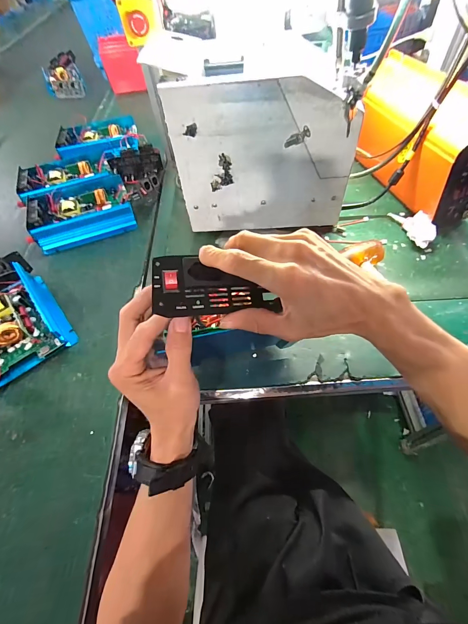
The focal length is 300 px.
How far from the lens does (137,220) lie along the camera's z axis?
726mm

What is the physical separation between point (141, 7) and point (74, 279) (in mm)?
528

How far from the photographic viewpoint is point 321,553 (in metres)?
0.409

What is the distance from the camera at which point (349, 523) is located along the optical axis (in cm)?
46.6

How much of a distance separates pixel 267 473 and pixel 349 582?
0.562 ft

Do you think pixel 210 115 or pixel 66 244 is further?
pixel 66 244

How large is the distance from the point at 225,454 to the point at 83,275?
46.6 centimetres

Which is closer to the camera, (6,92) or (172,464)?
(172,464)

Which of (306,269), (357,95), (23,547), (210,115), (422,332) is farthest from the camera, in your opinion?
(210,115)

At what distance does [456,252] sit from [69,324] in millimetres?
769

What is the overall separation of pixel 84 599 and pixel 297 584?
259 millimetres

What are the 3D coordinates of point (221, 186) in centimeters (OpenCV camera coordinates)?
(-2.3, -24.2, 57.5)

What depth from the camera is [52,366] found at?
1.686ft

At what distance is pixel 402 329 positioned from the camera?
0.257 metres

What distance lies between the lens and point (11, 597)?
0.348m

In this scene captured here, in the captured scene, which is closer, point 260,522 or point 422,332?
point 422,332

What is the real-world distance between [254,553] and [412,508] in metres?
0.815

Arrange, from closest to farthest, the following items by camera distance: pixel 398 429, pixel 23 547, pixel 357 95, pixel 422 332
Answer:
pixel 422 332, pixel 23 547, pixel 357 95, pixel 398 429

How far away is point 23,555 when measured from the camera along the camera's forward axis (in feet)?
1.216

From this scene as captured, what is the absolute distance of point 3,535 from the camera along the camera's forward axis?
1.263 ft

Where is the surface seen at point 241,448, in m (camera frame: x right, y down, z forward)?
(0.012, 0.233, 0.509)

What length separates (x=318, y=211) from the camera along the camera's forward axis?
0.624 metres

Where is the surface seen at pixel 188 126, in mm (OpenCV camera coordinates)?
(-74, -301, 487)
